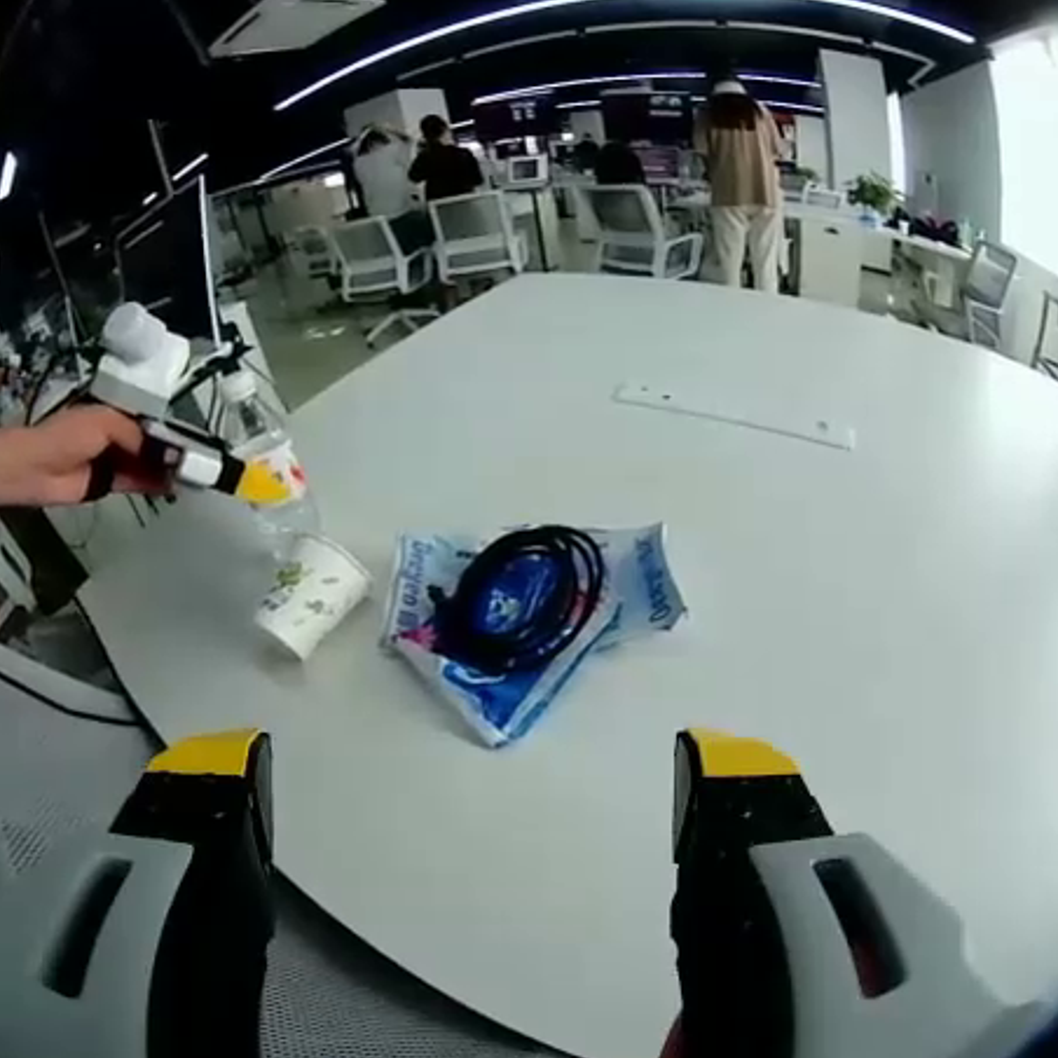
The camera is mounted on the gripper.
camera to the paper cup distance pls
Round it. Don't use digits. Thirty-four centimetres.
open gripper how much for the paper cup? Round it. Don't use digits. Six centimetres.
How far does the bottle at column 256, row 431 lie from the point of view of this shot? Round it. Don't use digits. Thirty-seven centimetres.
